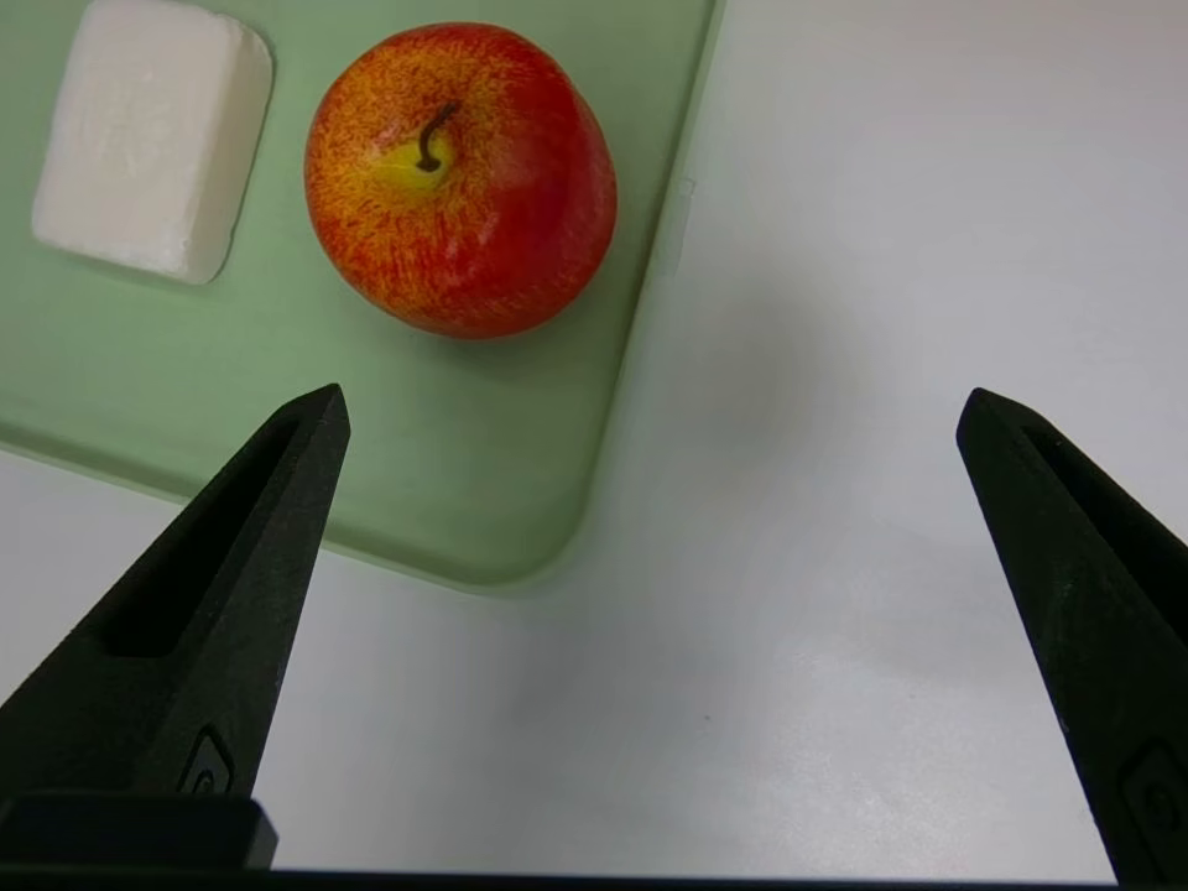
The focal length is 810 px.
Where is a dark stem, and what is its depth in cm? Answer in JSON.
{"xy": [428, 162], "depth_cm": 19.8}
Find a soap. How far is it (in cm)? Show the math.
Position in the image: (163, 90)
Edge pixels: (54, 108), (251, 160)
Apparent size = √((251 - 54)² + (160 - 108)²) = 204 px
Actual size ≈ 6.3 cm
Depth = focal length × actual size / apparent size = 810 × 6.3 / 204 = 25.0 cm
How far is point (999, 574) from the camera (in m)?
0.23
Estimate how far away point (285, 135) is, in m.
0.28
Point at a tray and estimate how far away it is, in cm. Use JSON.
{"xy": [87, 363], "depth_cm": 28.5}
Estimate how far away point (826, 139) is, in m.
0.24
